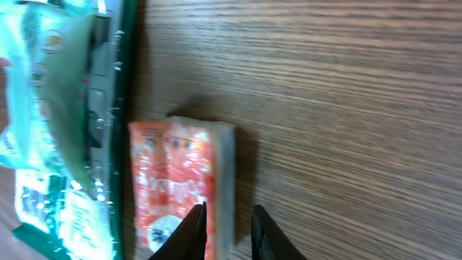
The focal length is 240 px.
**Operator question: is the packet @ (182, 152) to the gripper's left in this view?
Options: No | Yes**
Yes

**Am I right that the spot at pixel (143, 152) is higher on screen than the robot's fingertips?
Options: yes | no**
yes

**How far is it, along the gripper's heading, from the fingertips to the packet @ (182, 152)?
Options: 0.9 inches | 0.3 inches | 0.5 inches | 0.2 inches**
0.9 inches

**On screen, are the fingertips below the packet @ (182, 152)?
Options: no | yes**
yes

